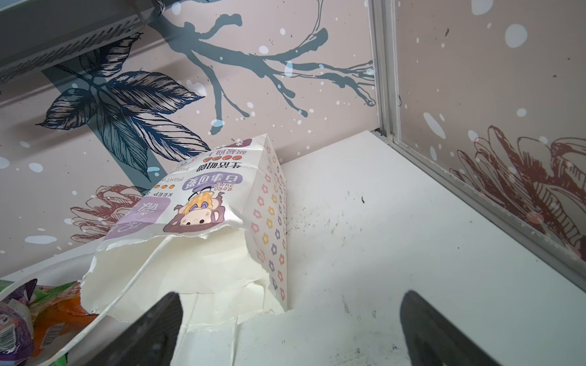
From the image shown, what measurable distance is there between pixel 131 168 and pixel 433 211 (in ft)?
2.093

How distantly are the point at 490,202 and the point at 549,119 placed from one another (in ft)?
0.546

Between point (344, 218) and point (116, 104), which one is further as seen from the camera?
point (116, 104)

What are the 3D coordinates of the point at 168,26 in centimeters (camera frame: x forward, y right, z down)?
(41.4, -23.9, -28.2)

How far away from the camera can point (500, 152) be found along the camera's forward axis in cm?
31.7

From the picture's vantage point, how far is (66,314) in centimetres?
35.4

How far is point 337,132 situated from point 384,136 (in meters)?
0.116

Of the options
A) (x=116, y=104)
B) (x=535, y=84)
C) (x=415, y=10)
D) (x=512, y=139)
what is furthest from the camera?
(x=116, y=104)

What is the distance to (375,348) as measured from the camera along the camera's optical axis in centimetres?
23.6

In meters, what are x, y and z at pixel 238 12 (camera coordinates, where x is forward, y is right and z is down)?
(0.423, -0.106, -0.313)

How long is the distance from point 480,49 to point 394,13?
0.207 meters

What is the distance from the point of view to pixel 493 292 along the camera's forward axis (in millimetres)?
240

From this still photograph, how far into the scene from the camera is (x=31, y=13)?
0.825ft

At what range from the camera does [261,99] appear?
0.512 m

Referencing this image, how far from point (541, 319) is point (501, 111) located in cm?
22.8

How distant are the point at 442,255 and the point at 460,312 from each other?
6.5 cm

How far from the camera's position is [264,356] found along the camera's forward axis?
0.857ft

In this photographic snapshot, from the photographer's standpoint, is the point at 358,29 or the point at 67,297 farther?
the point at 358,29

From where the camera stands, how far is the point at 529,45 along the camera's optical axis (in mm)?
234

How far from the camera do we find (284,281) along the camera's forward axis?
0.307 metres

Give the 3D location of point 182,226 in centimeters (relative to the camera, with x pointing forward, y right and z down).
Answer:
(26.1, -13.0, 4.8)

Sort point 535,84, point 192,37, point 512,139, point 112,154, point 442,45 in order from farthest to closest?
point 112,154
point 192,37
point 442,45
point 512,139
point 535,84

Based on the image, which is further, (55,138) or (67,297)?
(55,138)
